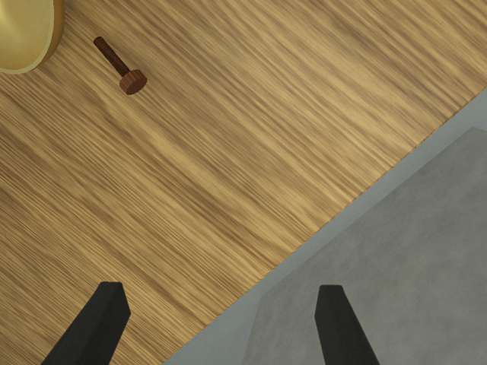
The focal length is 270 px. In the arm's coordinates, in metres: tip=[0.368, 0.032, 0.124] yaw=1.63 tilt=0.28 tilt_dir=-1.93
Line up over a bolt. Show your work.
Bolt: at (129, 77)
Where the gripper would land: (277, 180)
Offset right in the image ≈ -0.105 m
Offset up in the image ≈ 0.074 m
Image right, in the arm's axes = (cos(yaw), sin(yaw)) = (cos(1.63), sin(1.63)) = (-0.059, 0.998)
Image up, in the arm's axes = (-sin(yaw), cos(yaw)) = (-0.998, -0.059)
Move = offset right · image right + offset up · image up = -0.105 · (-0.059, 0.998) + 0.074 · (-0.998, -0.059) = (-0.068, -0.109) m
New position = tip + move = (0.368, 0.032) + (-0.068, -0.109) = (0.300, -0.077) m
Distance to move = √((-0.068)² + (-0.109)²) = 0.128 m
Already lined up (within 0.02 m)? 0.128 ≥ 0.02, so no
